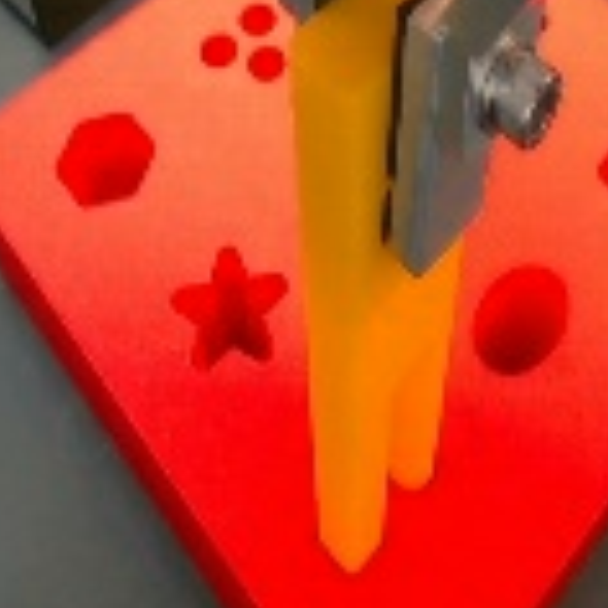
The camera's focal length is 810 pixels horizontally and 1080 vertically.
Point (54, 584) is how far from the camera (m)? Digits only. 0.277
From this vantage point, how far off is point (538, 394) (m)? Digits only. 0.248
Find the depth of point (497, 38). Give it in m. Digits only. 0.106
